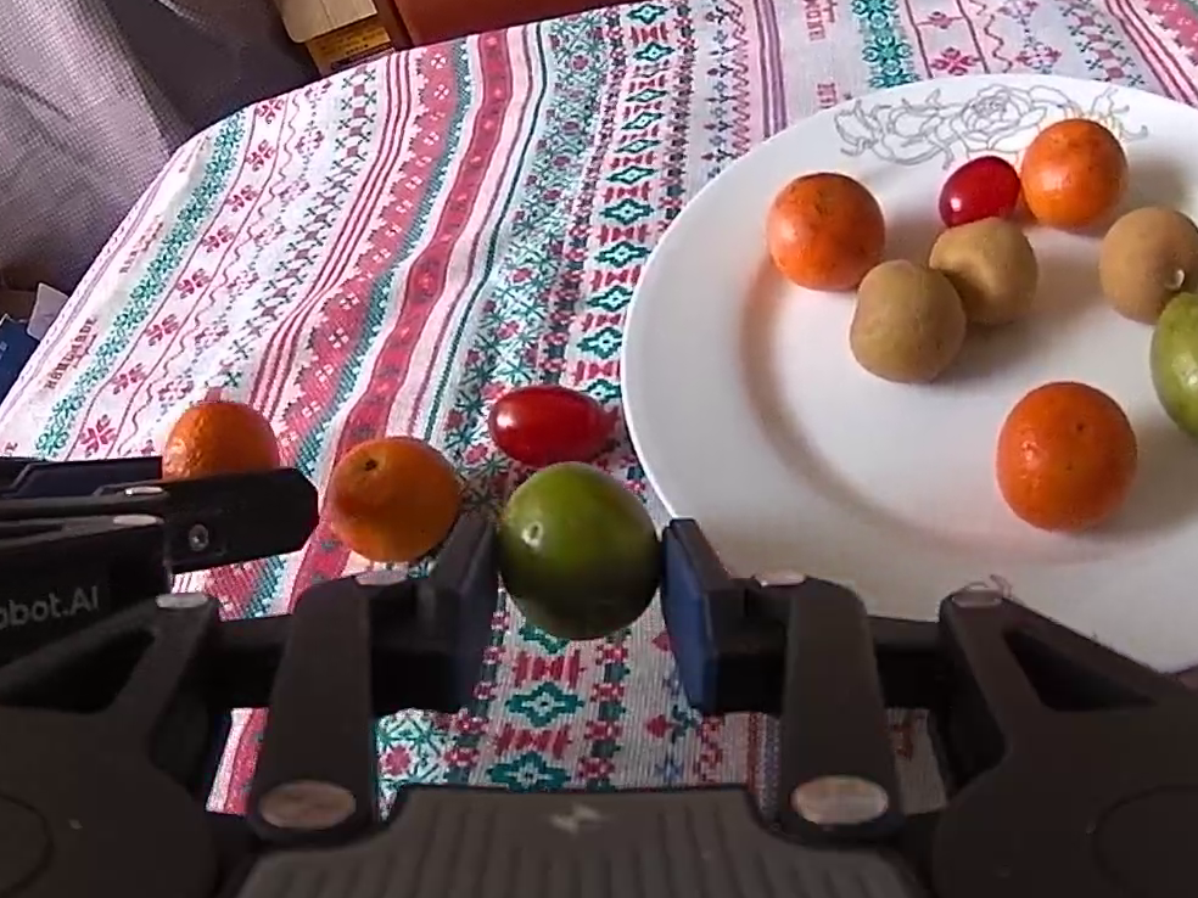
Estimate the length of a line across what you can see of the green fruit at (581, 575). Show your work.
Physical span ~ 2.9 cm
Edge pixels: (570, 462), (588, 639)
Apparent span = sqrt((588 - 570)**2 + (639 - 462)**2) = 178 px
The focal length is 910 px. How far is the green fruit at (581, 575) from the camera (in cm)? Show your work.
Depth = focal length * physical span / apparent span = 910 * 2.9 / 178 = 14.8 cm
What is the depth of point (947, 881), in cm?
4.6
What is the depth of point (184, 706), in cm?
7.1
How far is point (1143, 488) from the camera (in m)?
0.161
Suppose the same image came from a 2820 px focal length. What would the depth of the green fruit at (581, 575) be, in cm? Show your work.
Depth = focal length * physical span / apparent span = 2820 * 2.9 / 178 = 45.9 cm
